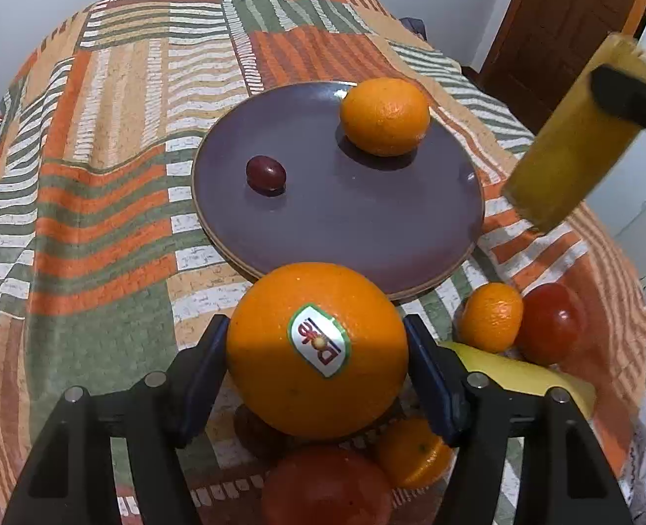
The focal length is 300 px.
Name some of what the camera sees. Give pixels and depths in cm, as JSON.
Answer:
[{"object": "dark red grape", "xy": [266, 173], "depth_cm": 17.5}, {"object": "sticker", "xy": [316, 350], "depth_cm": 8.5}, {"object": "banana", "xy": [529, 379], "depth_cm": 11.1}, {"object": "patterned bedspread", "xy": [71, 219], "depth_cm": 15.2}, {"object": "mandarin", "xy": [490, 318], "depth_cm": 12.9}, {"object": "purple plate", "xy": [367, 239], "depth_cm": 17.5}]

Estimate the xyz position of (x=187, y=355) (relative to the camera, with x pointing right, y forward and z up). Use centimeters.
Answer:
(-4.1, 8.4, -2.9)

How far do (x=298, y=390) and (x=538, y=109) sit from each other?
2133 millimetres

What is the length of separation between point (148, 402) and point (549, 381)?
0.164 metres

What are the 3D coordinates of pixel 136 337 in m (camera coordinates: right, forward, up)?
(-0.096, 0.132, -0.041)

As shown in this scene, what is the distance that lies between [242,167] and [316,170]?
0.049 metres

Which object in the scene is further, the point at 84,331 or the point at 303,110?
the point at 303,110

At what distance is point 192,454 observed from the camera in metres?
0.108

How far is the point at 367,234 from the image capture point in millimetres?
177

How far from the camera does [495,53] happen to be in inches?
56.92

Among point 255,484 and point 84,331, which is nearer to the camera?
point 255,484

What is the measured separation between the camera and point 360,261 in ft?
0.548

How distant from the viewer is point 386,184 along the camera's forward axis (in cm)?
19.8

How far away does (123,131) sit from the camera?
202 mm

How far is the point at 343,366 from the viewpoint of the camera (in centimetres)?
8.5

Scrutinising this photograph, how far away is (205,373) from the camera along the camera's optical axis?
80 millimetres

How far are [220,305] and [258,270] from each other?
0.026 meters

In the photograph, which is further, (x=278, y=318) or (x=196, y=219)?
(x=196, y=219)
